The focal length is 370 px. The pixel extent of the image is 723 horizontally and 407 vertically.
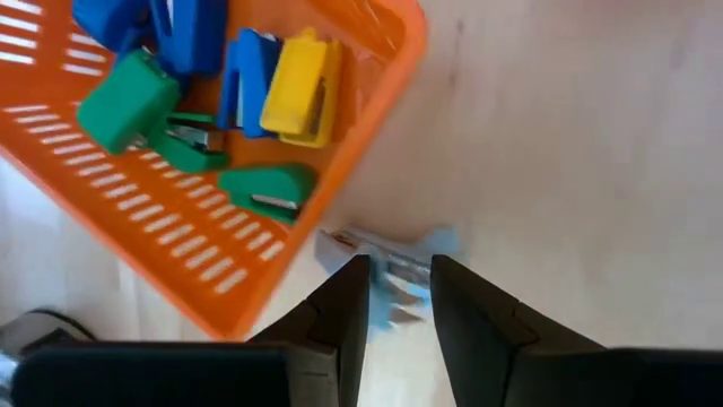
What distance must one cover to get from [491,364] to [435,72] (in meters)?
0.104

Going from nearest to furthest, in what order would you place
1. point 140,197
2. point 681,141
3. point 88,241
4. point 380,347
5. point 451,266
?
point 451,266 < point 681,141 < point 140,197 < point 380,347 < point 88,241

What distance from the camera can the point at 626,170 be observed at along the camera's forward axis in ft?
0.404

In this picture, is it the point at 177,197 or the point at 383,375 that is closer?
the point at 177,197

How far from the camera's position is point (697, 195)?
4.66 inches

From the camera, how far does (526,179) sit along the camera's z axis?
0.134 meters

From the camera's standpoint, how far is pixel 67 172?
0.137 metres

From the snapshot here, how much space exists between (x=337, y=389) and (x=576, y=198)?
0.113 m

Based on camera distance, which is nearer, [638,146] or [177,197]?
[638,146]

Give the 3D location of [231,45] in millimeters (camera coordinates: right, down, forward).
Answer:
(-50, -60, 136)

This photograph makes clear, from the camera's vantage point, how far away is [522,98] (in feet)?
0.419

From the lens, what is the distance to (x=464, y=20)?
0.128 meters

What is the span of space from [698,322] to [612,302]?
2.7 cm

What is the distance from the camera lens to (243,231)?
15.2cm

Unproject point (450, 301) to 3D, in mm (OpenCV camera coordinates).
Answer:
(20, 22, 86)

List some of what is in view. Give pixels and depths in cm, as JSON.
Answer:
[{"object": "orange basket", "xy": [170, 254], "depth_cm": 13.2}]

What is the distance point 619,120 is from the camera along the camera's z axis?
0.120 meters

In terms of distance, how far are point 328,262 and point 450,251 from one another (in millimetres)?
50
